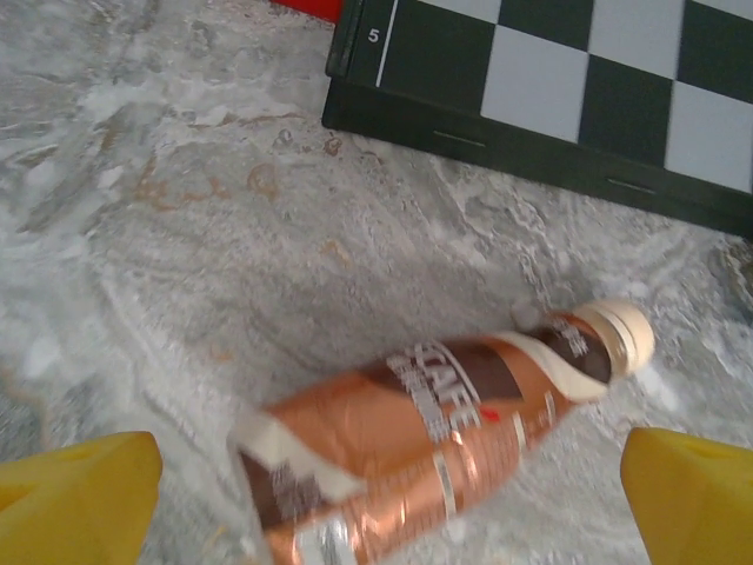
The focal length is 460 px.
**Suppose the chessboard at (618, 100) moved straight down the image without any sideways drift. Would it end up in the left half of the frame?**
no

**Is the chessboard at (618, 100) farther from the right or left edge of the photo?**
left

